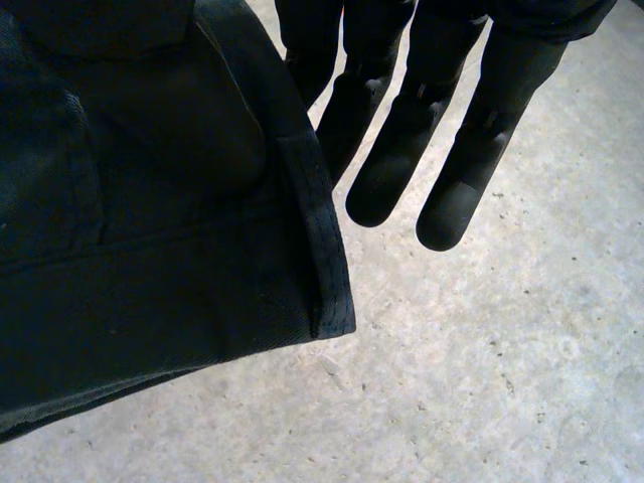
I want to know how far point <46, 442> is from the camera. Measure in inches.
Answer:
26.6 in
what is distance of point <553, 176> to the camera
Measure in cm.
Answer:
86.8 cm
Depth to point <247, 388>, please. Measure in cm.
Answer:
71.6 cm
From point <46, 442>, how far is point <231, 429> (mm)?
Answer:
316 mm
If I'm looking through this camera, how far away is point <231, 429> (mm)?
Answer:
695 mm
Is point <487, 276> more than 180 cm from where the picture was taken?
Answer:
no
